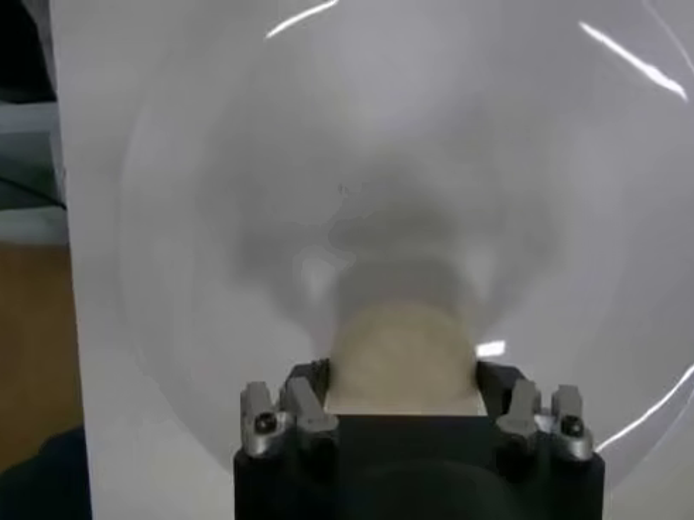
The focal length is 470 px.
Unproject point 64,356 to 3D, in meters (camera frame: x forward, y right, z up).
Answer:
(1.099, -0.637, -0.219)

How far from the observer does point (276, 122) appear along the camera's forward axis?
255mm

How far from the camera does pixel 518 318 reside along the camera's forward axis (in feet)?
0.834

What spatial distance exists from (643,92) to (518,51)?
7.1 cm

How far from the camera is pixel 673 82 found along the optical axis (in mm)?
234

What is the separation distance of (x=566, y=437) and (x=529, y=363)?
0.111 meters

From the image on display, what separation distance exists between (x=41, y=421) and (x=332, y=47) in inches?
46.98

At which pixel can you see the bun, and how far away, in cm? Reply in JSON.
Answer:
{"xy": [400, 356], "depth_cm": 22.5}

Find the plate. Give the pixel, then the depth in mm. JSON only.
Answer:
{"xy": [208, 184], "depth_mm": 252}

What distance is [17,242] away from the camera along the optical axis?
34.87 inches

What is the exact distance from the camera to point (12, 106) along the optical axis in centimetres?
79.4

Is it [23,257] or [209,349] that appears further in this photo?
[23,257]

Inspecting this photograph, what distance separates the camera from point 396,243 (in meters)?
0.258

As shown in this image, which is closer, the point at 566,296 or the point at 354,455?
the point at 354,455

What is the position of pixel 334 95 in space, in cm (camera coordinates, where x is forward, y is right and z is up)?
(25.5, -0.6, 8.9)

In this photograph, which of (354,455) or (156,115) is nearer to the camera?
(354,455)

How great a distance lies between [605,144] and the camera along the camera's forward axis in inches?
9.76

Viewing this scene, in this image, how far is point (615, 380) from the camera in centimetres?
24.7

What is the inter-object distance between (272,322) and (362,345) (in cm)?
5.7
